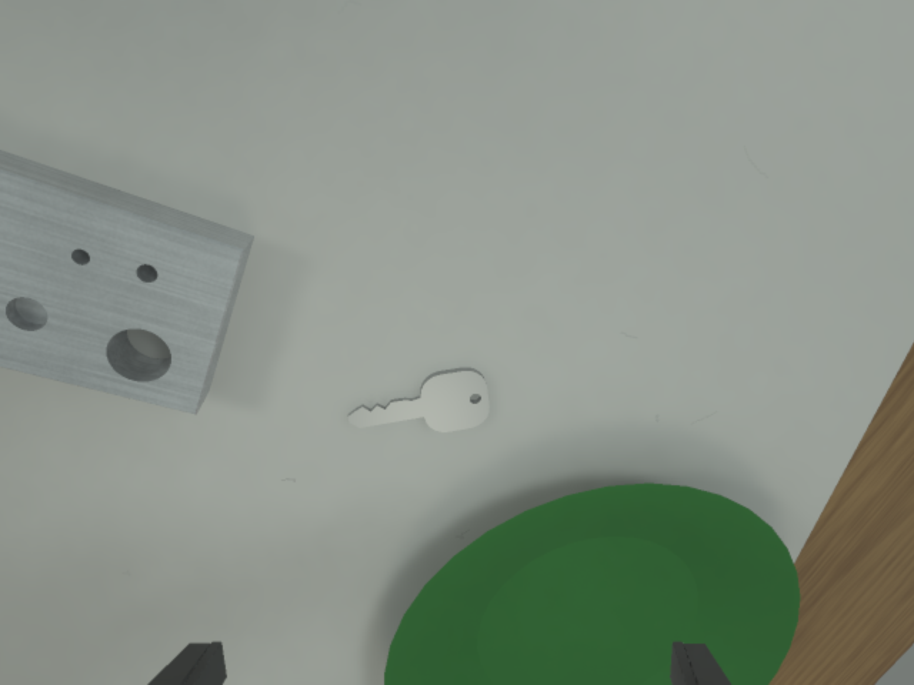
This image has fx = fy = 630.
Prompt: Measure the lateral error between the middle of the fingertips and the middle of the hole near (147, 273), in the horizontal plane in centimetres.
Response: 8.2

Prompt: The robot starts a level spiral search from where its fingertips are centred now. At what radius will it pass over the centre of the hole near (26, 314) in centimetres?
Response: 10.6

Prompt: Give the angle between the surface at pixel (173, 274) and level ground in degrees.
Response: 0

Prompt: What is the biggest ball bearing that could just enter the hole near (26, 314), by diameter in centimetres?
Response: 1.0

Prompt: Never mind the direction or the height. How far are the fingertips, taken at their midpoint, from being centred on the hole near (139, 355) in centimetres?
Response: 7.9

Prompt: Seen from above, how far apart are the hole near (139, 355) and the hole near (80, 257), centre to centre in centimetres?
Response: 3.0

